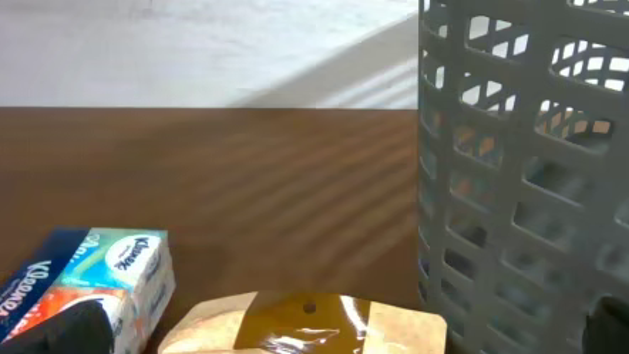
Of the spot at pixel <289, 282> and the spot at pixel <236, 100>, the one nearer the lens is the spot at pixel <289, 282>.
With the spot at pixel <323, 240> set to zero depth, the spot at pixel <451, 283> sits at -15.9cm.
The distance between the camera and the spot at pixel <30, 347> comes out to 7.8cm.
